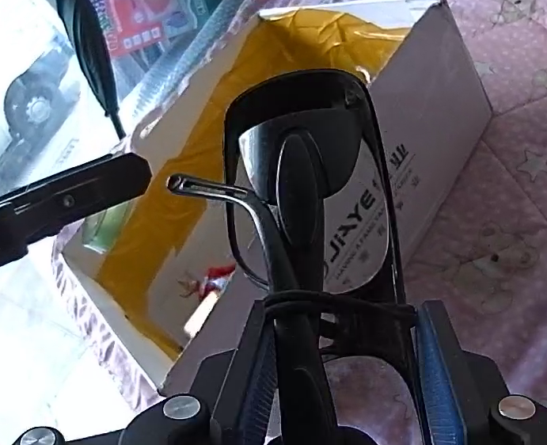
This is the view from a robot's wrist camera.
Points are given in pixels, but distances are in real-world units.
Q: Can you measure point [224, 226] to point [260, 47]? Round it.
A: 7 in or so.
Q: Can you tell me whether point [245, 438] or point [432, 59] is closer to the camera?
A: It looks like point [245, 438] is nearer.
Q: Find the distance between point [278, 290] and the camera. Round it.
A: I'd say 5 in.
Q: For this image, determine the depth of point [181, 298]. Round it.
A: It's about 18 in away.
Q: point [260, 47] further than 8 in from cam
(yes/no)
A: Yes.
Q: How far is it from point [245, 438] over to point [181, 298]? Round it.
A: It's about 16 in.
Q: Judging from the image, how far is point [278, 290] from point [432, 59]? Round it.
A: Around 9 in, point to point.
Q: At what distance from the camera does point [153, 425] appear? Round it.
A: 3 in, roughly.
